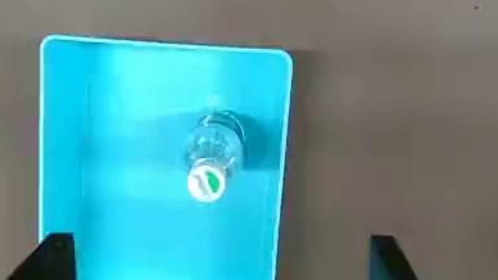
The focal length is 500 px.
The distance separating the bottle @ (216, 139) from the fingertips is 37.6 centimetres.
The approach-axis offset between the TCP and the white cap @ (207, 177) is 26.1 centimetres.
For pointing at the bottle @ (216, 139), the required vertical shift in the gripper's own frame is down.
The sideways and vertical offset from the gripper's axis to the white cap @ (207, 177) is 3.4 centimetres left and 6.5 centimetres down.
